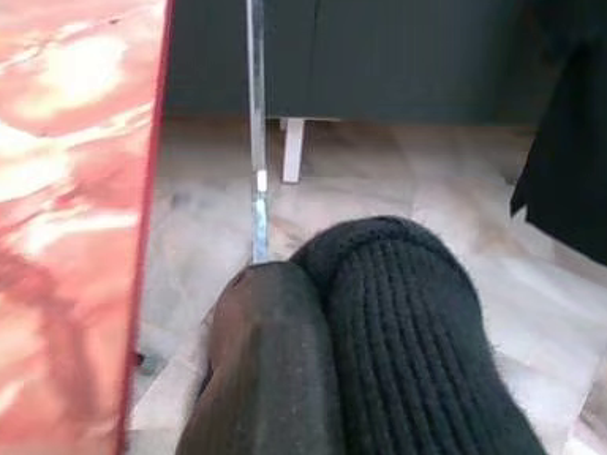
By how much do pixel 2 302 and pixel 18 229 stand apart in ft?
0.088

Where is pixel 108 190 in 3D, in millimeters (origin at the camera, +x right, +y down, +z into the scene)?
(-55, -10, 181)

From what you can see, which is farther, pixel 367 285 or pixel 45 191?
pixel 45 191

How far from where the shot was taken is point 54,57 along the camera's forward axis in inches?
9.95

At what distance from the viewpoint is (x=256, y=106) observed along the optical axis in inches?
32.19

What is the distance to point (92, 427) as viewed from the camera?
12.1cm

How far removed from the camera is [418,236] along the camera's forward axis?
8.9cm

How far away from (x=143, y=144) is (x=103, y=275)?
6.7cm

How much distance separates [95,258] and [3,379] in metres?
0.040

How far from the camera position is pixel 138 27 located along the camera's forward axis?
10.52 inches

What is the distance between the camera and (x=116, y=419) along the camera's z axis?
13.0 cm

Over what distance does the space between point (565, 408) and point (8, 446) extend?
109.2 cm

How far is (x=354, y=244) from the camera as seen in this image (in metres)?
0.087

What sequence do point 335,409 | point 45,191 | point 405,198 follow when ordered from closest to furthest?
point 335,409
point 45,191
point 405,198

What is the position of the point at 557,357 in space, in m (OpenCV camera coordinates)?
(0.450, 0.232, 1.143)

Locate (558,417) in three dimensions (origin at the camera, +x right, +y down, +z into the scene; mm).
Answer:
(413, 309, 1039)

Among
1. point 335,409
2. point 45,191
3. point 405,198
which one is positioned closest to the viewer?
point 335,409

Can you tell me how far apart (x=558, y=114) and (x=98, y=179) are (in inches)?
39.92

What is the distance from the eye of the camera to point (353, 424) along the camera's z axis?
66 millimetres

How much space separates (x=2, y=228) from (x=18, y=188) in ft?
0.062

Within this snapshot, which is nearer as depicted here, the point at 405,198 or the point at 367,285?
the point at 367,285

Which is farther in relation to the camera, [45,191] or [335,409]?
[45,191]

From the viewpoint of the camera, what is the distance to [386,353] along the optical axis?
0.228 ft
